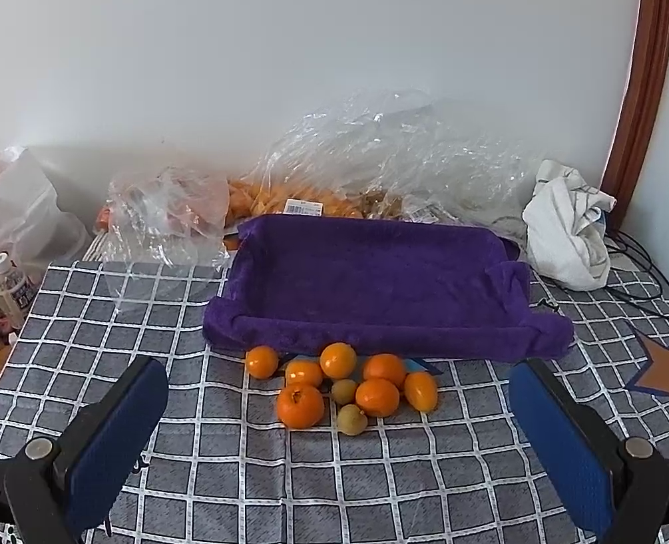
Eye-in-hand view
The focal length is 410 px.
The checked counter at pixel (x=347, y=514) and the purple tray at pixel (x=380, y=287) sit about 28.2 cm from each other.
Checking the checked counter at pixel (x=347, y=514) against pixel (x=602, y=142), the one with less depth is the checked counter at pixel (x=347, y=514).
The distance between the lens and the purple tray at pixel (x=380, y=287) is 50.2 cm.
